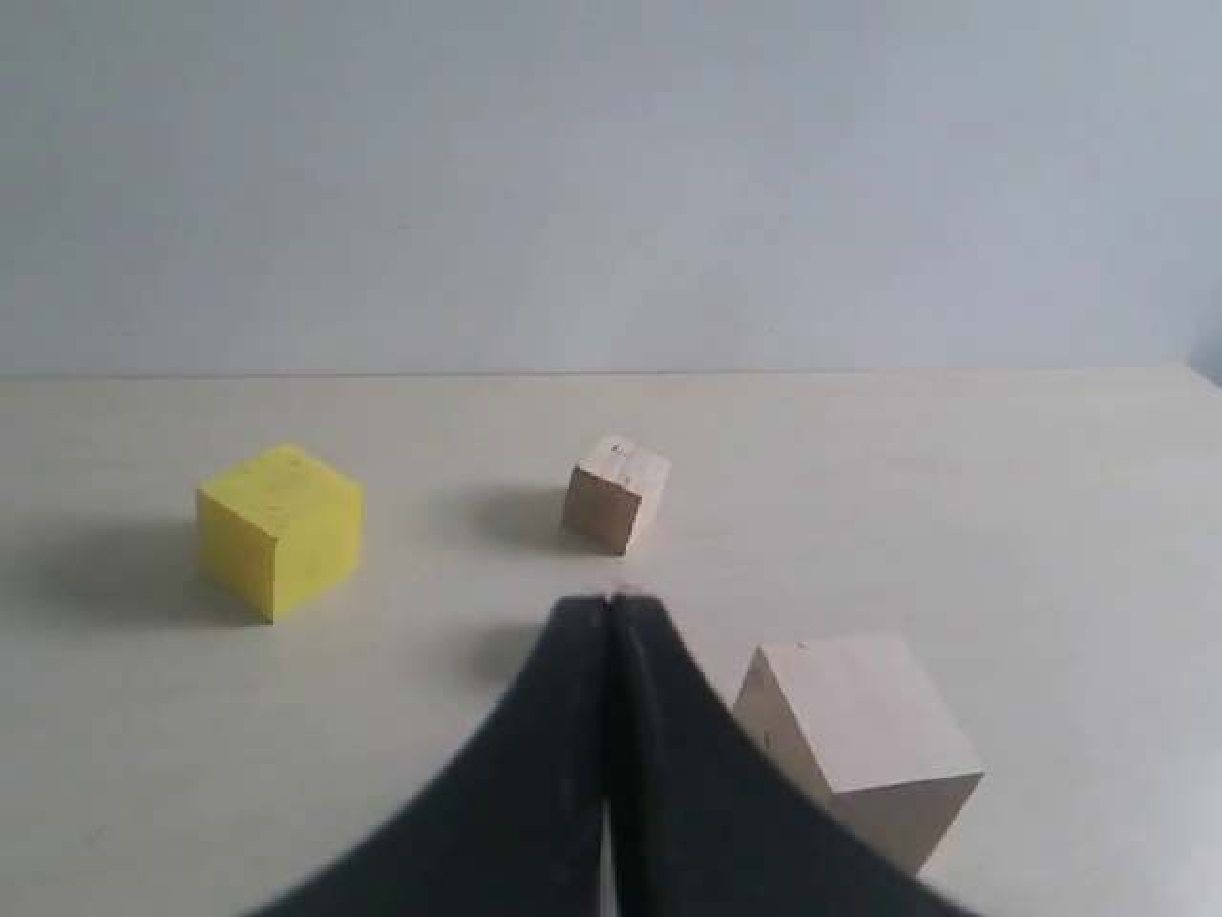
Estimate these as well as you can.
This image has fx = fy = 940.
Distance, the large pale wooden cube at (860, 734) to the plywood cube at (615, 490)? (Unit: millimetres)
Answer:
It's about 220 mm.
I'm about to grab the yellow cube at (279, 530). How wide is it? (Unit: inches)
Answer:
Maybe 3.7 in.
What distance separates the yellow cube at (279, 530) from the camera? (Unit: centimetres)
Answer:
The depth is 47.4 cm.
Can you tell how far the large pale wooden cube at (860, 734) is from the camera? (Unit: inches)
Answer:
Somewhere near 16.2 in.
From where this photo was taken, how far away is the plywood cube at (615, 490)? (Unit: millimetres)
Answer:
Its depth is about 582 mm.
